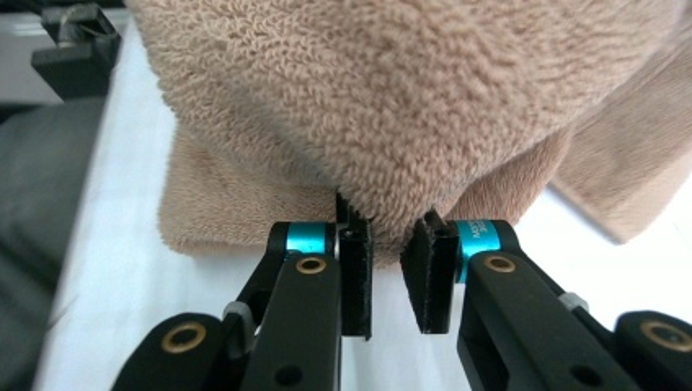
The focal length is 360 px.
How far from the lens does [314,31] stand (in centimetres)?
7.6

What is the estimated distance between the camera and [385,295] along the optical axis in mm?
146

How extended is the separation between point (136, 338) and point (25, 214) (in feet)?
0.564

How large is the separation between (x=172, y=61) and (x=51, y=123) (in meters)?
0.263

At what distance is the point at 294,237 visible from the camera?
3.26 inches

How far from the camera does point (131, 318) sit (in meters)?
0.143

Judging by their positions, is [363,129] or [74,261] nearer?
[363,129]

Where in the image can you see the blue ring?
(480, 238)

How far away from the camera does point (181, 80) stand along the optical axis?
8.4 cm

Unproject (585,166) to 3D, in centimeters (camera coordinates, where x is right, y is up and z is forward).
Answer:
(11.8, 1.4, 17.3)

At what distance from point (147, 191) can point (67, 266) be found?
4.5cm

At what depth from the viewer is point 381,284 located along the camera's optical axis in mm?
146

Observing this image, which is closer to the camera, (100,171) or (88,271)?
(88,271)

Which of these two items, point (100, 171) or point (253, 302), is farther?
point (100, 171)

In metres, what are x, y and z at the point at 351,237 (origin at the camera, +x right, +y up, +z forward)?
(0.001, -0.009, 0.079)

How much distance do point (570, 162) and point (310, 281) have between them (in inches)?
6.46

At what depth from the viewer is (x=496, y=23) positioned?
7.3cm

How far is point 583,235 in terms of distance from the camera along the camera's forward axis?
159 mm
